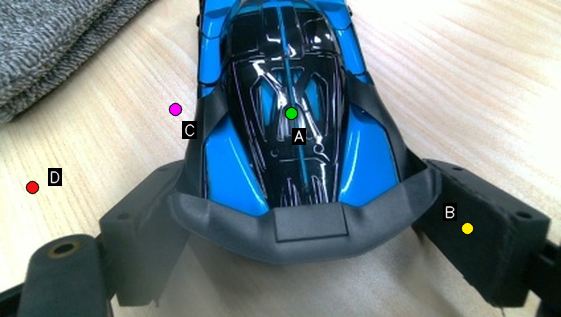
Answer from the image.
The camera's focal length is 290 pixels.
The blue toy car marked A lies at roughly 87 mm from the camera.
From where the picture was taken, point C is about 127 mm away.
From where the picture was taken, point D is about 110 mm away.
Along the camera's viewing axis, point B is 70 mm out.
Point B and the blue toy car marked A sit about 56 mm from each other.
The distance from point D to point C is 61 mm.
